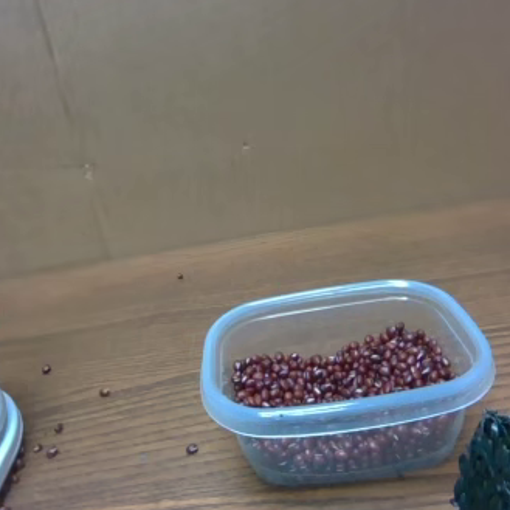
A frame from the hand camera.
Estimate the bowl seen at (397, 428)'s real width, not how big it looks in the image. roughly 15.1 centimeters
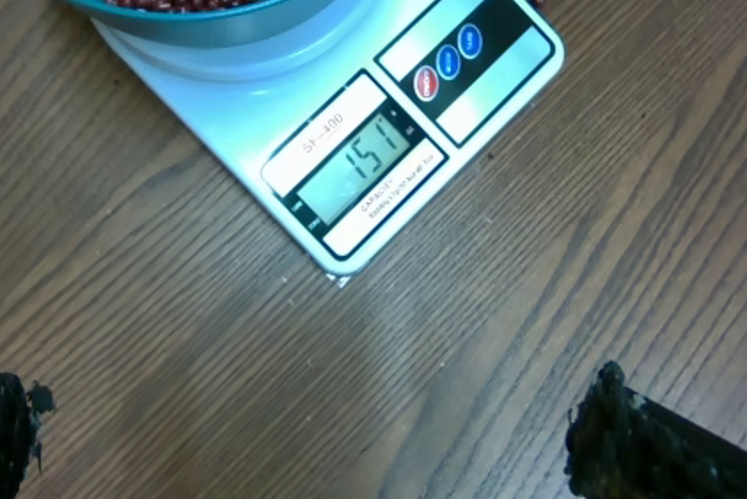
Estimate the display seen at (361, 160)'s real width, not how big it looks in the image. roughly 2.0 centimeters
